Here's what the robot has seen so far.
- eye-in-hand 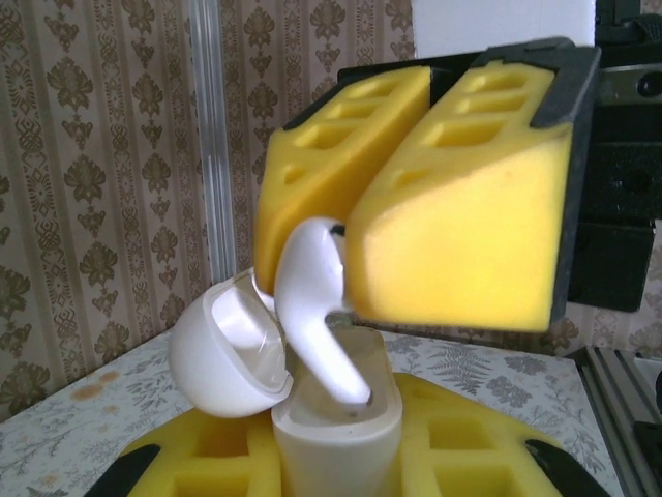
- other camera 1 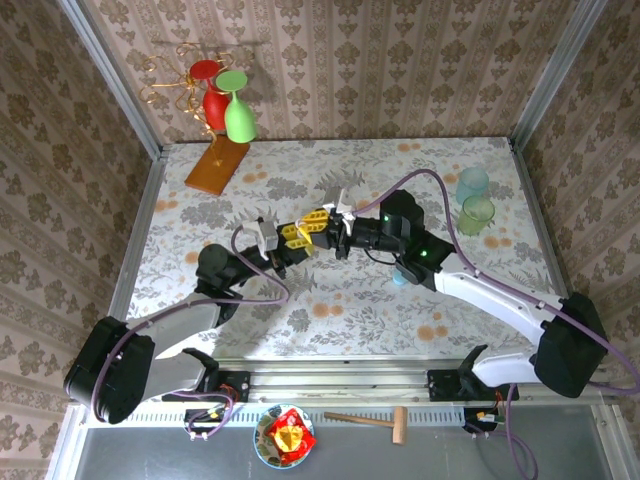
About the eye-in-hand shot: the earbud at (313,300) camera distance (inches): 2.3
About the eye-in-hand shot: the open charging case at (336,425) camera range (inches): 2.3
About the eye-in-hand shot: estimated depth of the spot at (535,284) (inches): 2.5
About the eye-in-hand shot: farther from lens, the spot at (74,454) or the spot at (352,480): spot at (74,454)
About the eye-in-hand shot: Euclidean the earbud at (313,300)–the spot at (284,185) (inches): 0.8
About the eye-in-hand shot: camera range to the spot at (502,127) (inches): 2.5
